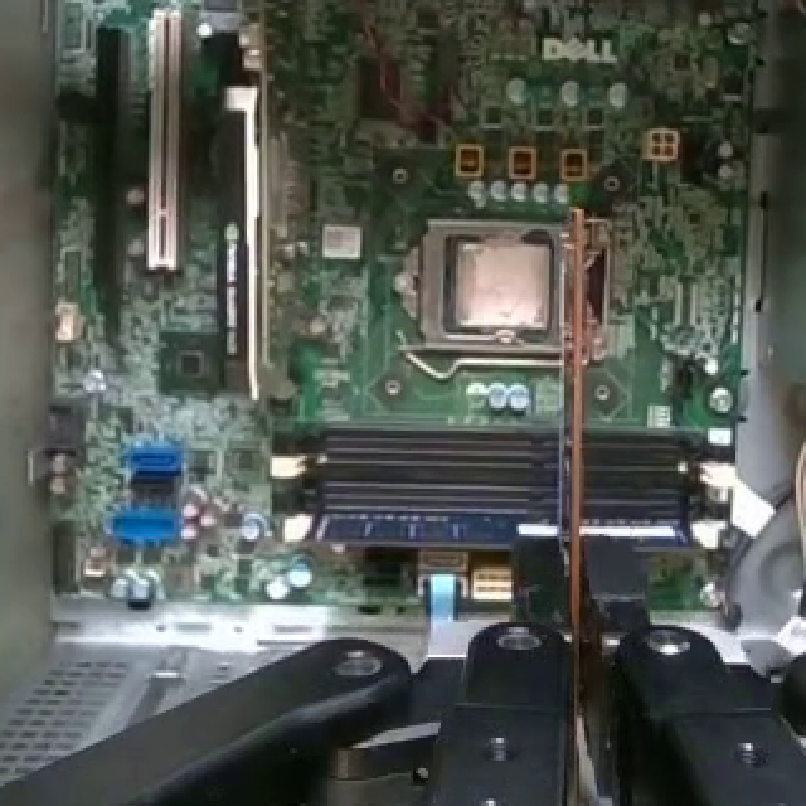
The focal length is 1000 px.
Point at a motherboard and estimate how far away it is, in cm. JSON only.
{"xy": [318, 182], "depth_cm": 35.2}
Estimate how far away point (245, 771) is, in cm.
9.3
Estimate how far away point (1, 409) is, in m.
0.317
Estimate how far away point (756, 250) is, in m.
0.366
